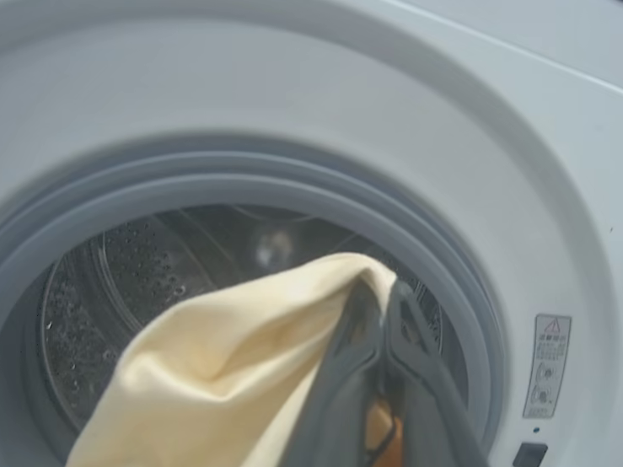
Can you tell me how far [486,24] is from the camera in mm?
169

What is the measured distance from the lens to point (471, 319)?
0.231 metres

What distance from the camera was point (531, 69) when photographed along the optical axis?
0.574ft

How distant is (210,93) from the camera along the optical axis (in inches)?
7.41

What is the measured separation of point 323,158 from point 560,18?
0.405 feet

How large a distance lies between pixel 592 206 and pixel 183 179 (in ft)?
0.668

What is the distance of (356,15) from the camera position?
0.166m

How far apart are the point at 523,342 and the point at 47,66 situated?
279mm

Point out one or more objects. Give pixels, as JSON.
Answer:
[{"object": "drum", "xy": [125, 273]}]

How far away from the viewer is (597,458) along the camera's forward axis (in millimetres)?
260

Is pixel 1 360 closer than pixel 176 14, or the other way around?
pixel 176 14

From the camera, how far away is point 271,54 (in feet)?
0.590

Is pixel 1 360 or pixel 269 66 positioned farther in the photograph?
pixel 1 360

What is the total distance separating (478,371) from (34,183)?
0.249m

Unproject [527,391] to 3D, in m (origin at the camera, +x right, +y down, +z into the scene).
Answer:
(0.143, 0.107, 0.256)

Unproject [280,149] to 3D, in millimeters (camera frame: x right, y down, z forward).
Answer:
(-14, -38, 198)

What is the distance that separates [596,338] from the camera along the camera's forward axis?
0.235m
